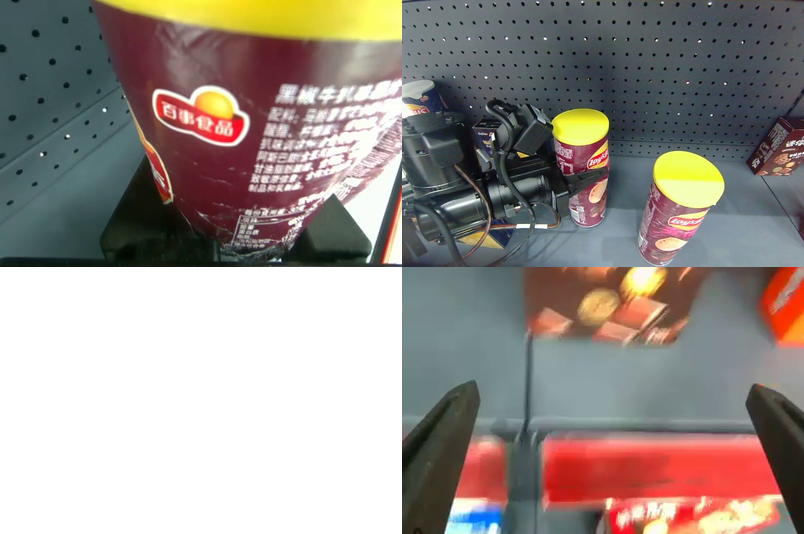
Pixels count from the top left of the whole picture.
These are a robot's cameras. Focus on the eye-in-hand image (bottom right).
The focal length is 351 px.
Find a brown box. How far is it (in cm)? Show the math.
Location: (618, 271)
Edges: (525, 278), (703, 278)
Size in the image = 703 - 525 = 178 px
Actual size ≈ 9.1 cm
Depth = focal length × actual size / size in the image = 351 × 9.1 / 178 = 17.9 cm
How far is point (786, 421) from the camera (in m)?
0.100
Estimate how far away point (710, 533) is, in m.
0.476
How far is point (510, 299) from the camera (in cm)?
22.4
